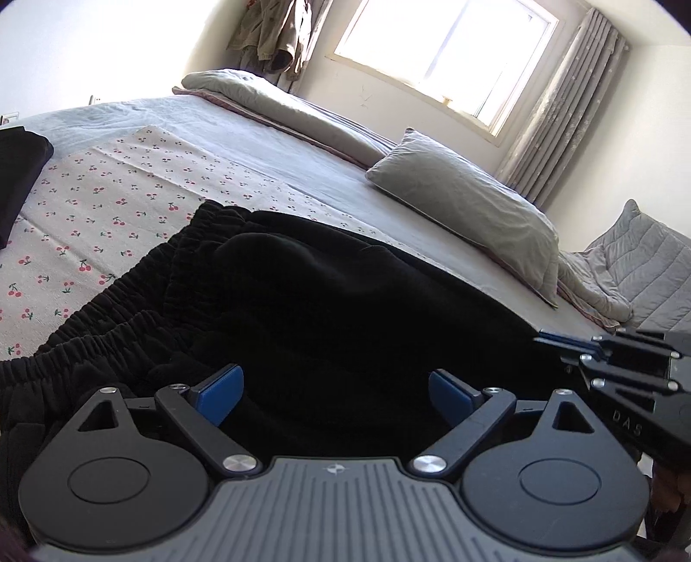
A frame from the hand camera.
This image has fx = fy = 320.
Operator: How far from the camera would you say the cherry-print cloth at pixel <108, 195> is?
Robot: approx. 31.1 centimetres
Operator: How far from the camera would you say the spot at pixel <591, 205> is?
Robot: approx. 163.8 centimetres
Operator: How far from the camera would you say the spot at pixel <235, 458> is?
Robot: approx. 6.2 centimetres
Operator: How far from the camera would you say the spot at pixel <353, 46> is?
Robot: approx. 186.8 centimetres
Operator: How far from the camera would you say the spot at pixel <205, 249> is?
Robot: approx. 22.3 centimetres
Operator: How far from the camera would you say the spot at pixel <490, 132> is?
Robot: approx. 204.0 centimetres
